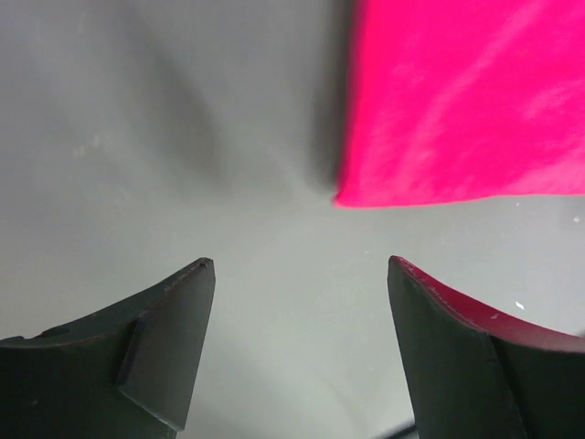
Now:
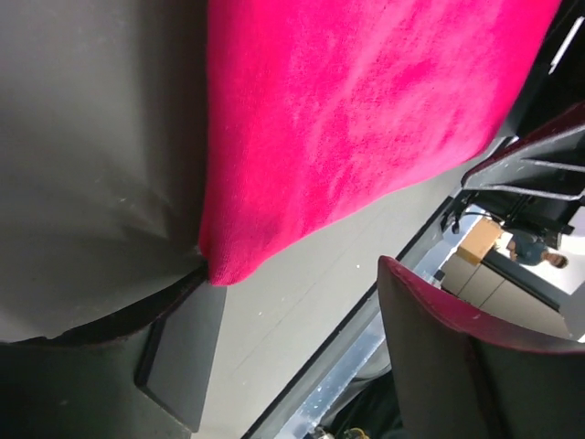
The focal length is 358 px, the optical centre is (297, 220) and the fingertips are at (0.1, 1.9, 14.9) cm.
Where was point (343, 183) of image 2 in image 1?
[470, 162]
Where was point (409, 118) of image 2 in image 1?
[550, 111]
